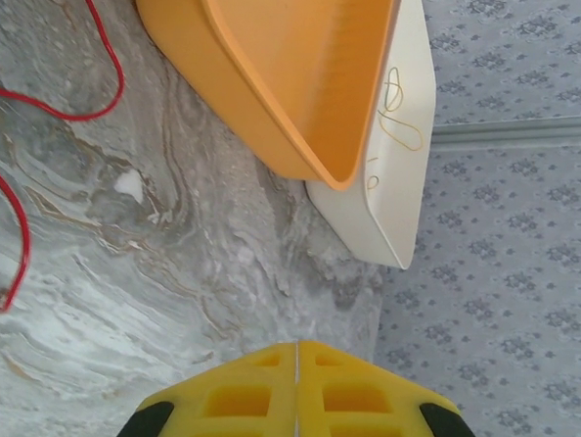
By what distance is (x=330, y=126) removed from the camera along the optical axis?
0.396 meters

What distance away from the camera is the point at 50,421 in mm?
199

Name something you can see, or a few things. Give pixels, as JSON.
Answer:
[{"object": "red cable", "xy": [25, 241]}]

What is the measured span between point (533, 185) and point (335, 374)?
0.818 metres

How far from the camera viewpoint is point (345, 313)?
56.1 centimetres

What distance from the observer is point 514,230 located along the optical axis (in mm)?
726

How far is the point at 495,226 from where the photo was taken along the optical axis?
2.443 feet

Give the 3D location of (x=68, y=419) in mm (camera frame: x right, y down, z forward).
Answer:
(-121, 110, 208)

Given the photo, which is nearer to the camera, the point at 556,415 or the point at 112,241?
the point at 112,241

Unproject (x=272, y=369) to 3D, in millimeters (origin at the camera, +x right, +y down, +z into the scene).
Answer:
(-4, 29, 75)

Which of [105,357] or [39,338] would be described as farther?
[105,357]

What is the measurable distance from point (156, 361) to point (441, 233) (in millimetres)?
665

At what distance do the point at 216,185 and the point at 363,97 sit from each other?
192 millimetres

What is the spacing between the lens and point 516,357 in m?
0.652

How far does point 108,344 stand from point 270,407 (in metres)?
0.199

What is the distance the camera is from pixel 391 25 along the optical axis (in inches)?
17.12

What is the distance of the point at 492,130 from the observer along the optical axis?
2.585ft

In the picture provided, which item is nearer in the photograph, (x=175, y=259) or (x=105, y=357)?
(x=105, y=357)
